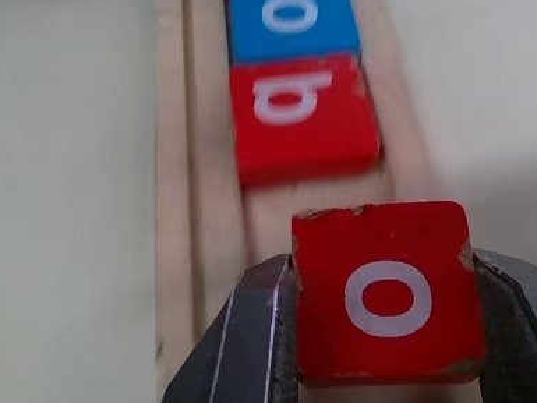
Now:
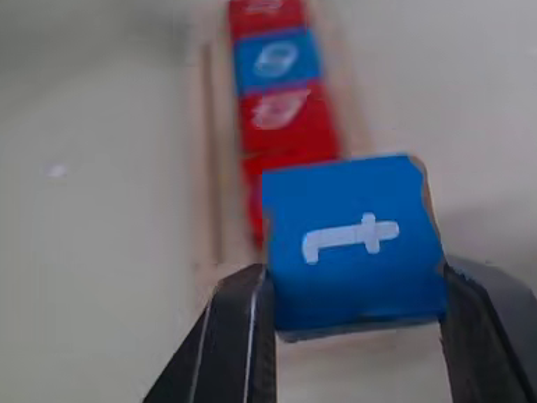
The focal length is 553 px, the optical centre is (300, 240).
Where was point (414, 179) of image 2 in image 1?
moved
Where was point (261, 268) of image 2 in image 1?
on the gripper
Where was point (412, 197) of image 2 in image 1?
moved
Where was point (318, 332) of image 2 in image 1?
moved
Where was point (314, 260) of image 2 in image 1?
moved
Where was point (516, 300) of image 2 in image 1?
on the gripper
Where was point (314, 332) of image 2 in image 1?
moved
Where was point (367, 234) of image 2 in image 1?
moved
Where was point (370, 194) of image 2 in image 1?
moved
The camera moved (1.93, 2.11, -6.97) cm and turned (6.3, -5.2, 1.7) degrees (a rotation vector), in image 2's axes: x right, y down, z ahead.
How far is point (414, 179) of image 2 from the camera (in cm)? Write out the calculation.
In image 1: it moved, so can't triangulate
Estimated depth: about 10.0 cm
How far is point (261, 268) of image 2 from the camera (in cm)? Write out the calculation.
In image 1: it moves with the camera, so can't triangulate
Estimated depth: about 9.4 cm
